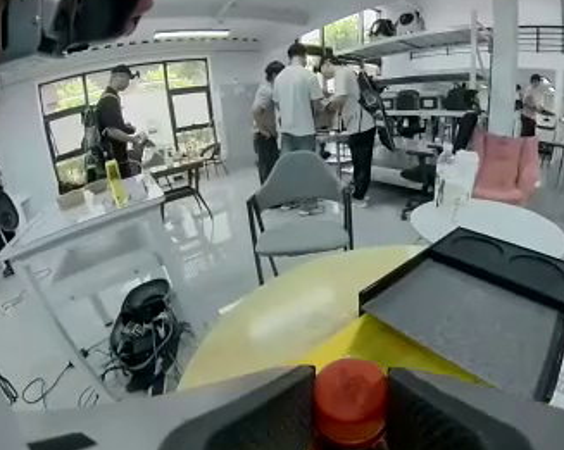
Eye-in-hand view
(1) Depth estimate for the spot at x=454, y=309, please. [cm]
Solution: 23.8 cm.
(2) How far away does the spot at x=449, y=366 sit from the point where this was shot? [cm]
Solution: 19.0 cm.
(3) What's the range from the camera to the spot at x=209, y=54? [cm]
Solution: 555.0 cm.
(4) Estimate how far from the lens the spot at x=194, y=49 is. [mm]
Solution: 5425 mm.
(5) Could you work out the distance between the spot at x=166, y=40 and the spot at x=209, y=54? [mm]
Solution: 985 mm.
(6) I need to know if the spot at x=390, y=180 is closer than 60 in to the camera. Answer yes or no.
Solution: No.
